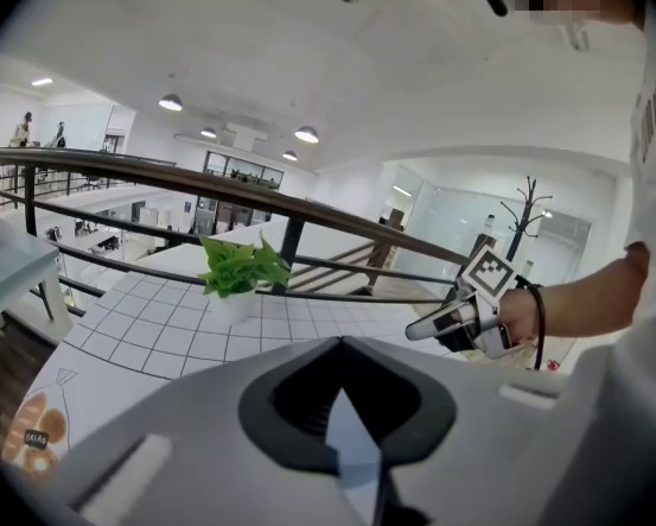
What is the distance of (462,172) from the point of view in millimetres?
2814

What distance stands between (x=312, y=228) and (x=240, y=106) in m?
4.90

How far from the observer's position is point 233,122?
14.213ft

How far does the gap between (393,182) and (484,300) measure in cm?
368.7

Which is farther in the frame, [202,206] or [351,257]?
[202,206]

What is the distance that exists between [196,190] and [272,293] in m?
0.49

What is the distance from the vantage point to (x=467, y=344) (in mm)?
245

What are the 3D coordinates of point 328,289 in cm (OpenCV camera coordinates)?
(-0.1, 37.4, 253.4)

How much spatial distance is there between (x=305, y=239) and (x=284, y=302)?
1769mm

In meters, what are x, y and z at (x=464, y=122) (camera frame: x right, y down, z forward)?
(1.533, -1.564, 1.349)

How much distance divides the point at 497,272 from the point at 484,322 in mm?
73

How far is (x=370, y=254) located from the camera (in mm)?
2661

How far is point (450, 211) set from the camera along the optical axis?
11.212 feet

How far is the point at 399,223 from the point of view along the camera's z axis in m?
2.49

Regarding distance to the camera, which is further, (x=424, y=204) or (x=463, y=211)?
(x=424, y=204)

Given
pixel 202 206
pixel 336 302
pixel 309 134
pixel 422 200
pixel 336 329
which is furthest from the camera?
pixel 202 206

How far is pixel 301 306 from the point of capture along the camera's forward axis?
20.49 inches

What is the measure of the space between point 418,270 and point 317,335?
13.095 feet

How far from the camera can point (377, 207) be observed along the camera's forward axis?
3.42m

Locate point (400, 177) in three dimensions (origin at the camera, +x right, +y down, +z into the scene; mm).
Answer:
(1651, -1949, 3629)

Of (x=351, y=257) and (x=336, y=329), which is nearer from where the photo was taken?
(x=336, y=329)

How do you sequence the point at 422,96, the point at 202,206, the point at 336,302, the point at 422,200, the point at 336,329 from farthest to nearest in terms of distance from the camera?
the point at 202,206 > the point at 422,200 > the point at 422,96 > the point at 336,302 > the point at 336,329

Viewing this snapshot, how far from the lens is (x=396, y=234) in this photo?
32.71 inches
